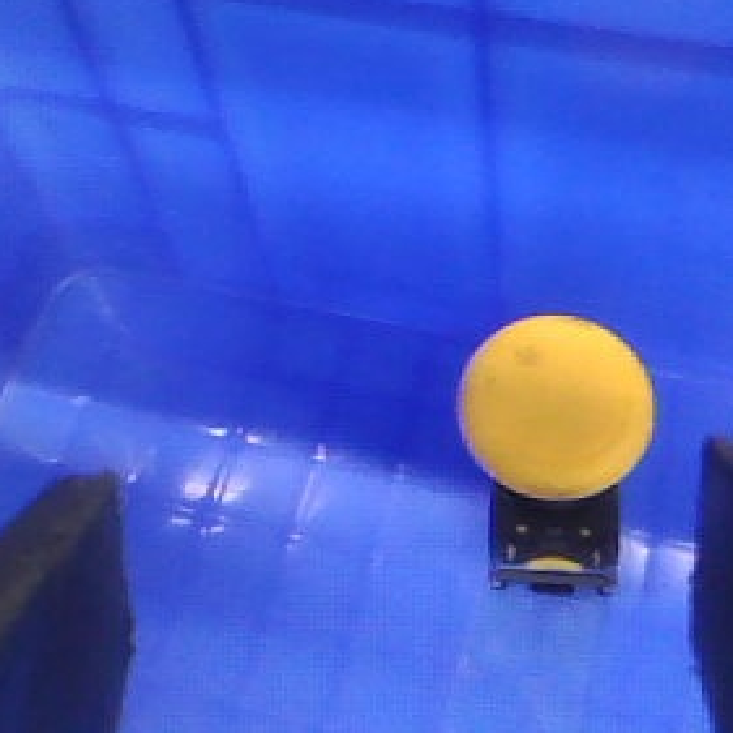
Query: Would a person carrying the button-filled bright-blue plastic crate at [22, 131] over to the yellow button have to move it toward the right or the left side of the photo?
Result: Right
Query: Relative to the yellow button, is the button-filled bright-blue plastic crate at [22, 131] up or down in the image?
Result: Up
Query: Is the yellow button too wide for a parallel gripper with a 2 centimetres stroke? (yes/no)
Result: Yes
